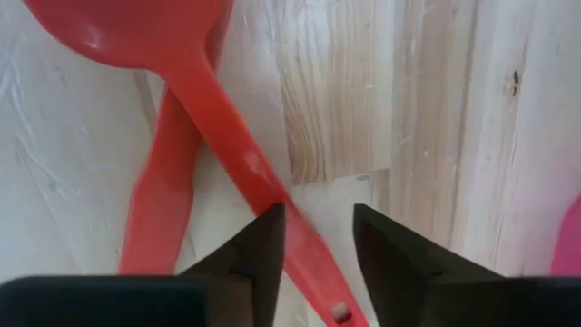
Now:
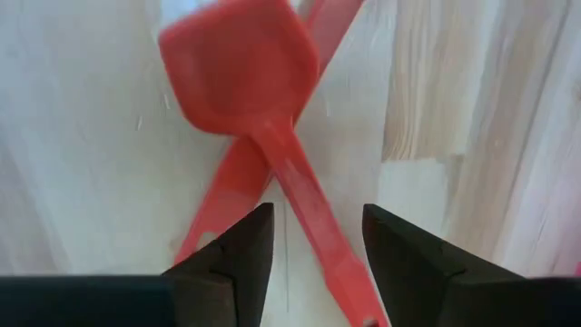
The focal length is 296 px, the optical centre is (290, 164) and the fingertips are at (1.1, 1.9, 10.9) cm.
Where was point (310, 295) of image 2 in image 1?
out of view
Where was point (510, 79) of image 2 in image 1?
[428, 83]
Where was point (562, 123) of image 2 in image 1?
[498, 123]
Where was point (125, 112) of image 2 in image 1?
out of view
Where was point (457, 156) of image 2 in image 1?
[382, 171]
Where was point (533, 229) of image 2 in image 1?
[489, 237]
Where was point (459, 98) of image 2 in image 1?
[370, 111]
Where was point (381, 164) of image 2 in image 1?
[293, 190]
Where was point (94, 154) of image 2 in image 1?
out of view
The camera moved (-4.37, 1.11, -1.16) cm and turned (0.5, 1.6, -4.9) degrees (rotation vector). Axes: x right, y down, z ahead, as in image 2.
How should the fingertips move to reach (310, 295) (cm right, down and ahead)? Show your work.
Same point in image 1: out of view, so can't triangulate
Depth ≈ 15.6 cm
Right of the camera = (x − centre x) × depth ÷ focal length = (310 − 290) × 15.6 ÷ 296 = 1.1 cm
Down from the camera = (y − centre y) × depth ÷ focal length = (295 − 164) × 15.6 ÷ 296 = 6.9 cm
From the fingertips = (right, down, depth) − fingertips = (1.1, 6.9, 15.6) − (1.1, 1.9, 10.9) = (0.0, 5.0, 4.7) cm
Between the fingers? no
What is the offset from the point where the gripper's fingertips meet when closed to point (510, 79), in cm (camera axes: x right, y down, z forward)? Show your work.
Same point in image 1: (428, 83)
Lens distortion: small
Without the rotation = (428, 83) rotated by (-0.5, -1.6, 4.9) degrees = (424, 98)
Disparity in x = 424 − 510 = -86 px
Pixels from centre = 424 − 290 = 134 px
Depth = (focal length × move right − pixels from centre × move ahead) ÷ disparity = (296 × (-4.37) − 134 × (-1.16)) ÷ (-86) = (-1293.52 − (-155.44)) ÷ (-86) = -1138.08 ÷ (-86) = 13.2 cm
Right of the camera = (x − centre x) × depth ÷ focal length = (510 − 290) × 13.2 ÷ 296 = 9.8 cm
Down from the camera = (y − centre y) × depth ÷ focal length = (79 − 164) × 13.2 ÷ 296 = -3.8 cm
From the fingertips = (right, down, depth) − fingertips = (9.8, -3.8, 13.2) − (1.1, 1.9, 10.9) = (8.7, -5.7, 2.3) cm
Between the fingers? no
